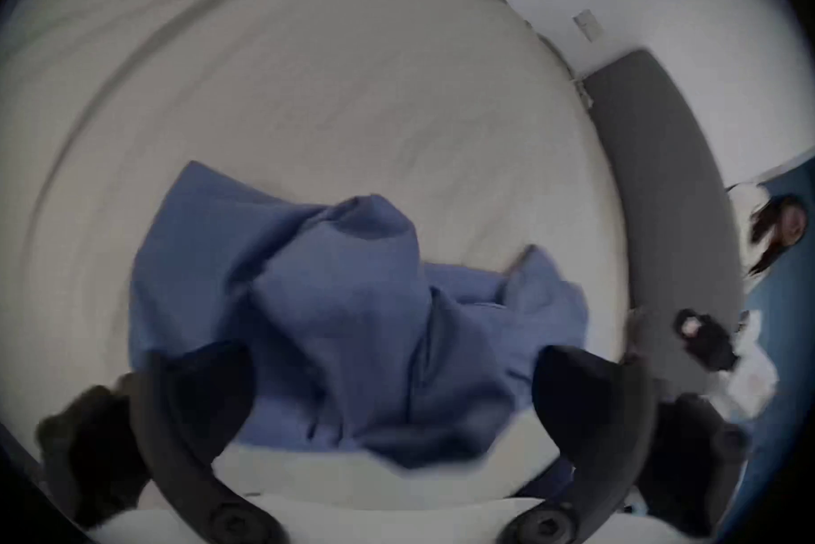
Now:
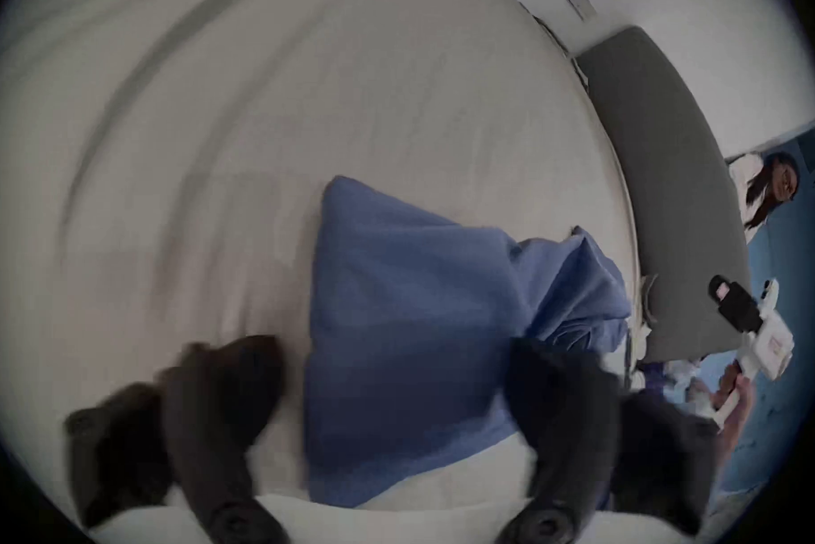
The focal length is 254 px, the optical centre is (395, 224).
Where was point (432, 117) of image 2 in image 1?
[348, 115]
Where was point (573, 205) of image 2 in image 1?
[537, 220]
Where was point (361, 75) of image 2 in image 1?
[283, 78]
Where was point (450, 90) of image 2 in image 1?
[383, 91]
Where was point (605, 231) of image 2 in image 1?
[579, 255]
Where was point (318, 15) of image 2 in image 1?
[262, 27]
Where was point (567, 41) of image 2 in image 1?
[573, 62]
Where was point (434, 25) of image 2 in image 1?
[390, 32]
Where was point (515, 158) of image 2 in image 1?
[455, 162]
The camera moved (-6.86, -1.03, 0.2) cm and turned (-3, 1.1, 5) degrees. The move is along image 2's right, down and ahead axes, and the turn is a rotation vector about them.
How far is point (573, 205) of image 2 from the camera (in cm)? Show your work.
In image 1: (537, 220)
Lens distortion: too large to triangulate
Estimated depth ≈ 28.7 cm
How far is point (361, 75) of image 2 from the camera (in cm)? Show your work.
In image 1: (283, 78)
Lens distortion: too large to triangulate
Estimated depth ≈ 13.7 cm
